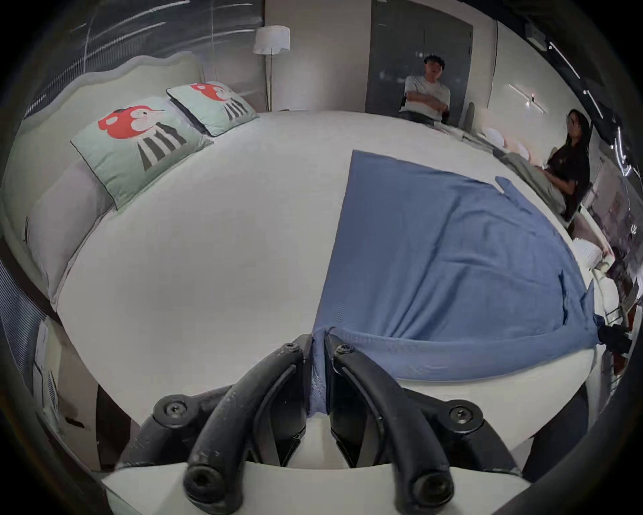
Q: Given the point at [415, 197] and the point at [358, 94], return the one farther from the camera. Use a full sentence.
A: Between the point at [415, 197] and the point at [358, 94], the more distant from the lens is the point at [358, 94].
Q: Given the point at [273, 177] and the point at [332, 133], return the one farther from the camera. Use a full sentence.
A: Between the point at [273, 177] and the point at [332, 133], the more distant from the lens is the point at [332, 133].
Q: Given the point at [159, 201] and the point at [271, 108], return the one farther from the camera. Use a full sentence.
A: Between the point at [159, 201] and the point at [271, 108], the more distant from the lens is the point at [271, 108].
